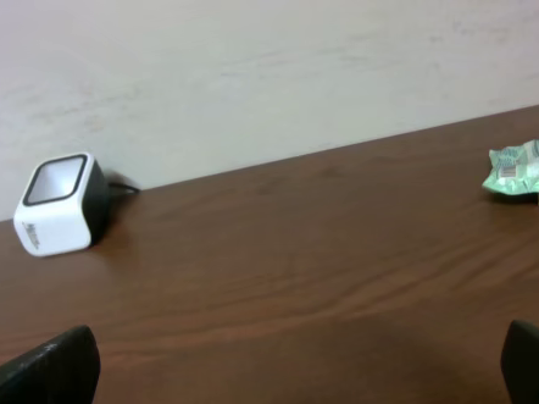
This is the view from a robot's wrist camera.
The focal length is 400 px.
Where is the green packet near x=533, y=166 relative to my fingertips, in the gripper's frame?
24.2 centimetres right, 4.8 centimetres down and 31.9 centimetres forward
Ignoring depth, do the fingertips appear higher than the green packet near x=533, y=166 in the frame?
Nope
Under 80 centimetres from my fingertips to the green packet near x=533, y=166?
Yep
